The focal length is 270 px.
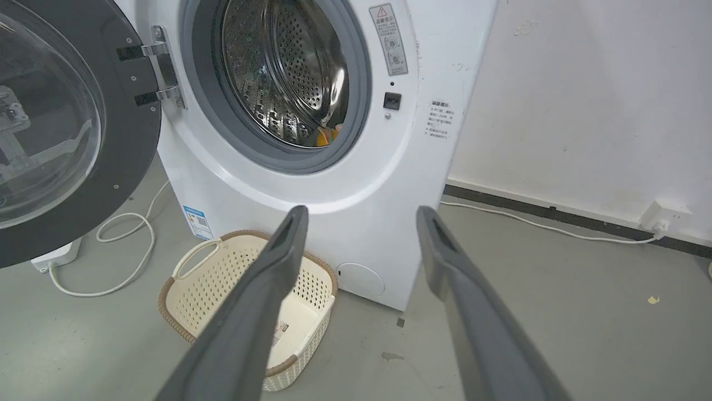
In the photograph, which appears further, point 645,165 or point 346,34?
point 645,165

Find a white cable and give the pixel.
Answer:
(153, 241)

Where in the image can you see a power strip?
(56, 257)

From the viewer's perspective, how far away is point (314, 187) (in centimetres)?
51.6

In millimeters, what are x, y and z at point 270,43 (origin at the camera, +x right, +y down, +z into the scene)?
(-243, -447, 776)

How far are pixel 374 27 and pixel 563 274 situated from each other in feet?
2.691

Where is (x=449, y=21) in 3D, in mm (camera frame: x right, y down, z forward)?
(102, -191, 287)

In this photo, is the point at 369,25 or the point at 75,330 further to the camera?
the point at 75,330

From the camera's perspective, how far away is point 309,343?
447 millimetres

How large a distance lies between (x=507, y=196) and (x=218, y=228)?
0.907 meters

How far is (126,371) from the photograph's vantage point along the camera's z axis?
0.515 metres

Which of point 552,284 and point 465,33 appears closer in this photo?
point 465,33

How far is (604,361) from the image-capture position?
564mm

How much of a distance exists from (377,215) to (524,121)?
24.36 inches

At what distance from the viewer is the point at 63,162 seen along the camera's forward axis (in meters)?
0.352

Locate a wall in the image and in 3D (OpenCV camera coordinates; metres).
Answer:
[584,100], at (0.626, -0.267, 0.713)

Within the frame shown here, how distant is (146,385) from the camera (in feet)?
1.637

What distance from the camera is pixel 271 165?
52.5cm

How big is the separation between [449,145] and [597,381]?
0.614 metres

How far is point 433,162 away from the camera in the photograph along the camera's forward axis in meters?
0.382
